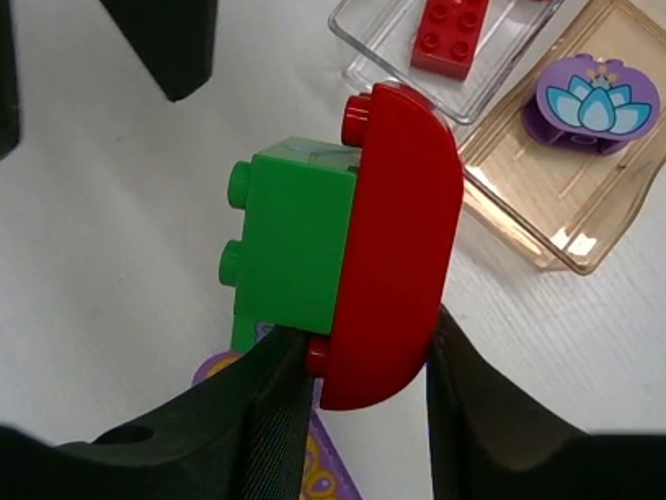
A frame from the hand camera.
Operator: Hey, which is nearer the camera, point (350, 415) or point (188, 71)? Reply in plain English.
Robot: Point (188, 71) is nearer.
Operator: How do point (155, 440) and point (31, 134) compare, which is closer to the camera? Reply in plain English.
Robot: point (155, 440)
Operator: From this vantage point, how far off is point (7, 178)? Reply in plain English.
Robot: Depth: 35.2 centimetres.
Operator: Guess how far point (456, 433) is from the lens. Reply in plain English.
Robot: Estimated at 7.7 centimetres.
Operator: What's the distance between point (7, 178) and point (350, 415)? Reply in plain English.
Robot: It comes to 21.9 centimetres.
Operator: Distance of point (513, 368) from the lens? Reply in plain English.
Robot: It's 33.0 centimetres away.
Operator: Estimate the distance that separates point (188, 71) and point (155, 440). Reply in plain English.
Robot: Somewhere around 11.4 centimetres.
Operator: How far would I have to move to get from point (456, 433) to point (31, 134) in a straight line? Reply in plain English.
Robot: I get 33.7 centimetres.
